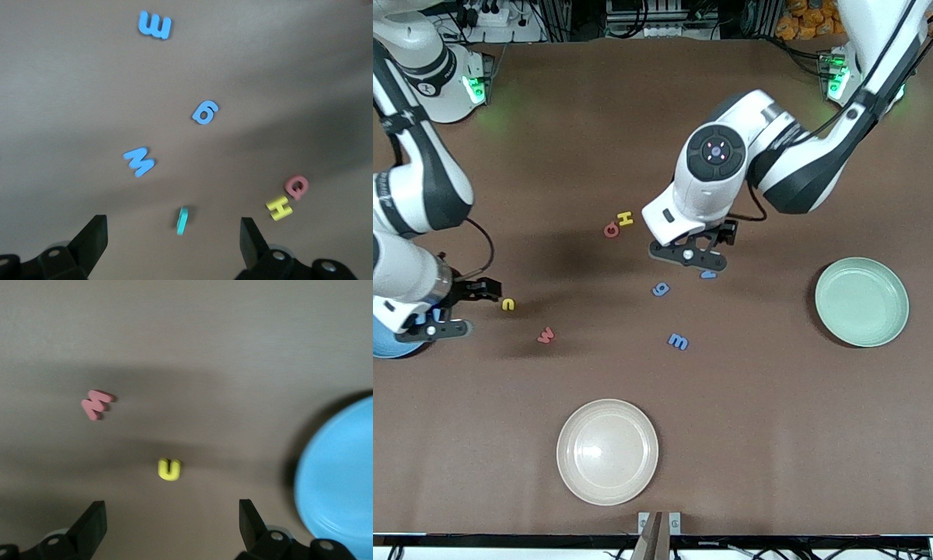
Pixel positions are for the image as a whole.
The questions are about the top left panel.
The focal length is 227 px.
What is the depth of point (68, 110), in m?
0.29
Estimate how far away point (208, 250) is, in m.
0.36
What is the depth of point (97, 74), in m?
0.28
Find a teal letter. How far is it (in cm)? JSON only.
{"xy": [182, 220], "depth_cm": 32.0}
